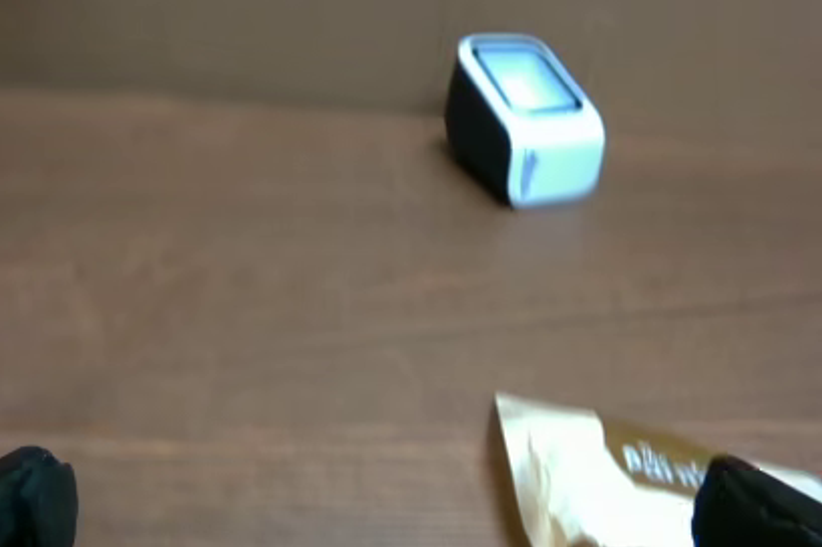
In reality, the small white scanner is 11.9 centimetres wide.
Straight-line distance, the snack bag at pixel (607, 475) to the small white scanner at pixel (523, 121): 27.6 centimetres.
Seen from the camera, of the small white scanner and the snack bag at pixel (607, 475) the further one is the small white scanner.
